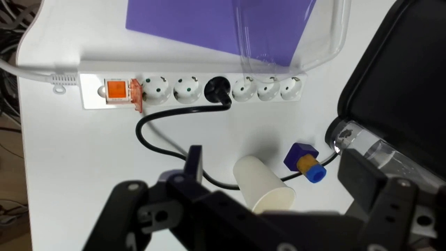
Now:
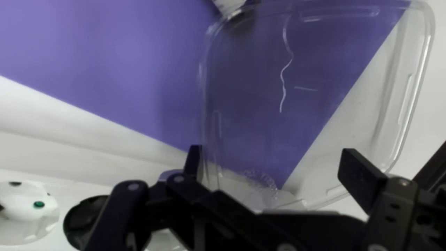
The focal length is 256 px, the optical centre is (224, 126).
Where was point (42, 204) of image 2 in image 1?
[190, 89]
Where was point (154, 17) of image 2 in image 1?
out of view
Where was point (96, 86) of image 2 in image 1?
[196, 32]
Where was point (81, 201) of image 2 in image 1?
[208, 81]
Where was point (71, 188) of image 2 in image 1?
[204, 76]
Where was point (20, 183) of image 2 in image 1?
[181, 81]
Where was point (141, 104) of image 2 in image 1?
[216, 36]
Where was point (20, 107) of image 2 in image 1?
[170, 50]
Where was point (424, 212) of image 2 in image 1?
on the gripper
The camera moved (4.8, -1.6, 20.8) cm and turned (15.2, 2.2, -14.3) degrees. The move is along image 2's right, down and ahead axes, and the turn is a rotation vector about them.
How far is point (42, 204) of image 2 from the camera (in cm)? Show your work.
Same point in image 1: (190, 89)
Lens distortion: small
With the camera's turn undone = (190, 89) rotated by (-15.2, -2.2, 14.3) degrees = (182, 148)
Disparity in x = 182 − 42 = 140 px
Pixels from centre = 182 − 224 = -42 px
Depth = (focal length × move right − pixels from centre × move ahead) / disparity = (256 × 4.8 − (-42) × 20.8) / 140 = (1228.8 − (-873.6)) / 140 = 2102.4 / 140 = 15.0 cm
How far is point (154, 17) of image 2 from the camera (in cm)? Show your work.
Same point in image 1: out of view, so can't triangulate
Estimated depth ≈ 15.0 cm
